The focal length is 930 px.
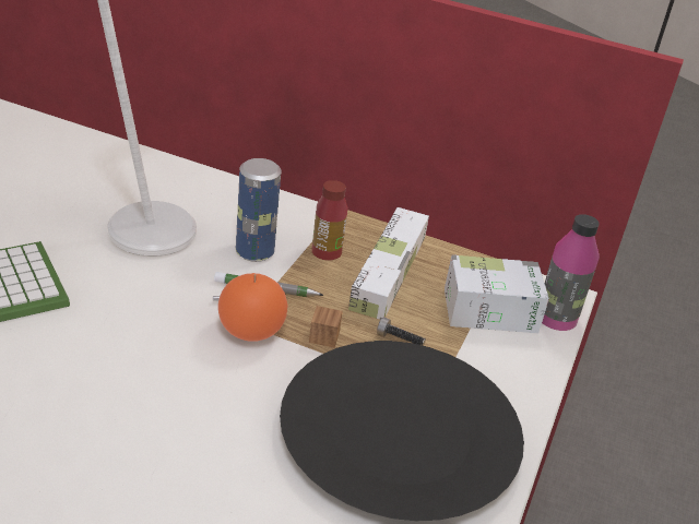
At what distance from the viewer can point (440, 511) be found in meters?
0.93

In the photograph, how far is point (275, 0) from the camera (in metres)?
1.60

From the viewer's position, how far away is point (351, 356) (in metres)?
1.10

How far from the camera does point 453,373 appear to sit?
1.10 metres

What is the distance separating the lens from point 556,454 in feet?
7.22

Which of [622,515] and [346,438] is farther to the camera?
[622,515]

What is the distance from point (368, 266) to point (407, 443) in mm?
275

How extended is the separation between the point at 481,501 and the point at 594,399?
1514 mm

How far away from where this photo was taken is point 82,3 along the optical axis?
1.76 m

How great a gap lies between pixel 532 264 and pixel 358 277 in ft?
0.76

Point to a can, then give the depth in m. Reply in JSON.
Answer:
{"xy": [258, 209], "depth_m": 1.201}

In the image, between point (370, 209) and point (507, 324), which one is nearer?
point (507, 324)

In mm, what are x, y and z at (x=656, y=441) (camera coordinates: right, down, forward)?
(746, 436, 2274)

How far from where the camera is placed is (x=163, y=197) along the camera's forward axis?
1358mm

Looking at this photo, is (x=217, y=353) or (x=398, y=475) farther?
(x=217, y=353)

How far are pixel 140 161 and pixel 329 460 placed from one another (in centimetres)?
47.4

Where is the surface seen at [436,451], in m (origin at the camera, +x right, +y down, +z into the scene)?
(0.094, 0.204, 1.008)

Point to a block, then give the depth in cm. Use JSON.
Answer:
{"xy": [326, 326], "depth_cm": 111.6}

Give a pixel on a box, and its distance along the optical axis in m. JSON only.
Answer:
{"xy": [388, 264], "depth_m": 1.216}

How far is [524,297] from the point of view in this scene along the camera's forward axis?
3.818 ft

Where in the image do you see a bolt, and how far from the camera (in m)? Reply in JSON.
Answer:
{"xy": [398, 332], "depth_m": 1.147}
